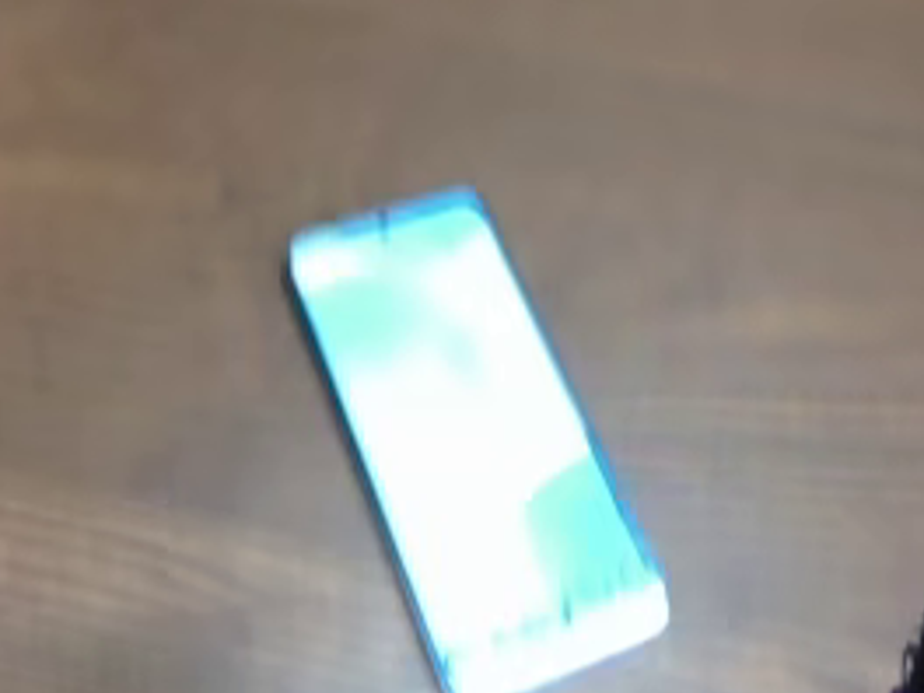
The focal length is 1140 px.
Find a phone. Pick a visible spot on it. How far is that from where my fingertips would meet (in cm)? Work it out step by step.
Where the fingertips would meet: pixel (385, 639), depth: about 9.5 cm
Phone: pixel (526, 565), depth: about 35.0 cm
Ahead = object depth - fingertip depth = 35.0 - 9.5 = 25.5 cm
Right of the fingertips: about 4.1 cm
Down from the fingertips: about 6.7 cm
Straight-line distance = sqrt(ahead^2 + right^2 + down^2) = sqrt(25.5^2 + 4.1^2 + 6.7^2) = 26.7 cm
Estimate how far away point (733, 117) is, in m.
0.450
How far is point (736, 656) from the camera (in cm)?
35.3
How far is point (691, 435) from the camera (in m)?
0.385
